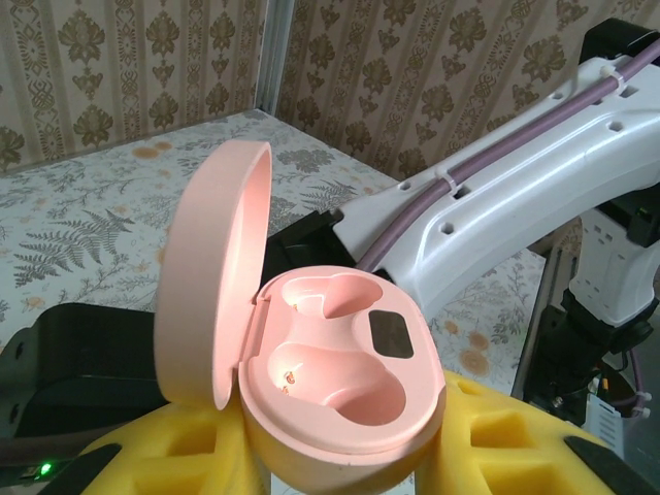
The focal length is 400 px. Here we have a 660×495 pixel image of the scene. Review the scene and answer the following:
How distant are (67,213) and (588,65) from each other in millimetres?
578

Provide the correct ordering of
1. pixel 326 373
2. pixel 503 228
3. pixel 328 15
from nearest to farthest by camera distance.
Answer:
pixel 326 373 < pixel 503 228 < pixel 328 15

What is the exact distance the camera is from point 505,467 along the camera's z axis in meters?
0.057

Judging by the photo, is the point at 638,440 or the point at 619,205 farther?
the point at 638,440

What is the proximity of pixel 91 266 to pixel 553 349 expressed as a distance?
0.583 metres

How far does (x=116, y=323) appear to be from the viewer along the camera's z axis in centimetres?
16.0

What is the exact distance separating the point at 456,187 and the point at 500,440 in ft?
0.441

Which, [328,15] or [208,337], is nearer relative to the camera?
[208,337]

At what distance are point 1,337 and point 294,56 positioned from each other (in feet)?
2.566

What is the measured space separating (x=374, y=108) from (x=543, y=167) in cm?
73.0

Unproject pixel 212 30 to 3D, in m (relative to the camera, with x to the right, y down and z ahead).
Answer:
(-0.233, -0.420, 0.769)

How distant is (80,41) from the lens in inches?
22.90

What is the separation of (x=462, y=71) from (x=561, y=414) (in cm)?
59.2

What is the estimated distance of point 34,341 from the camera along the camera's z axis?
14.5 cm

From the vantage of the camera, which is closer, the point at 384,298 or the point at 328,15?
the point at 384,298

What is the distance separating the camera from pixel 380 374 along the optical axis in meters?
0.076

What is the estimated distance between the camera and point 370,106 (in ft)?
2.847

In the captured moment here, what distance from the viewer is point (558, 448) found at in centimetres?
5.9

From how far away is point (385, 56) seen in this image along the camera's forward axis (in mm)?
804

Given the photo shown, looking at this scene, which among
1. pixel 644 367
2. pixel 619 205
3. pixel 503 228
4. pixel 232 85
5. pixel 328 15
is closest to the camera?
pixel 503 228

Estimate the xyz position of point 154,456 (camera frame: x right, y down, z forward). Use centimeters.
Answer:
(-2.8, 3.2, 6.2)

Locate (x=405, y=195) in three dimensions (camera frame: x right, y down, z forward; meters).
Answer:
(0.035, -0.025, 0.193)

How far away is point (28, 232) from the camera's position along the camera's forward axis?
1.582ft
